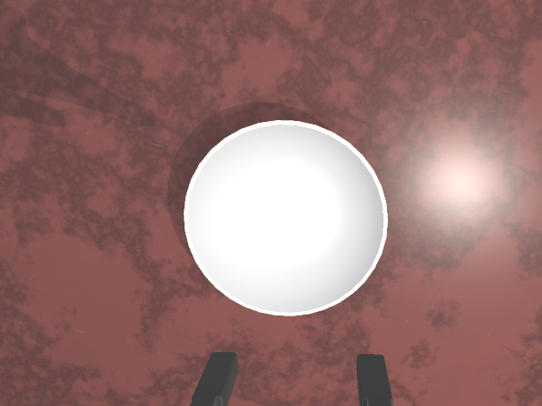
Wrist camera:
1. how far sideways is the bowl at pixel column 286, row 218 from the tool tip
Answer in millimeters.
I'd say 24 millimeters to the left.
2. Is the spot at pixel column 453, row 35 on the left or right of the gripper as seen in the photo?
Looks like right.
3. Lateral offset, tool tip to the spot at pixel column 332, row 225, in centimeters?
1.4 centimeters to the right, roughly.
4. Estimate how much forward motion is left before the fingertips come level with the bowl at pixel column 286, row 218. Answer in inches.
9.0 inches in the pointing direction.
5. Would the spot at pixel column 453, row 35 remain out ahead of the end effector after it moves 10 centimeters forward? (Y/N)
Y.
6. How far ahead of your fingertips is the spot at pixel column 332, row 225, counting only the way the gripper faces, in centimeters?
Something like 22.9 centimeters.
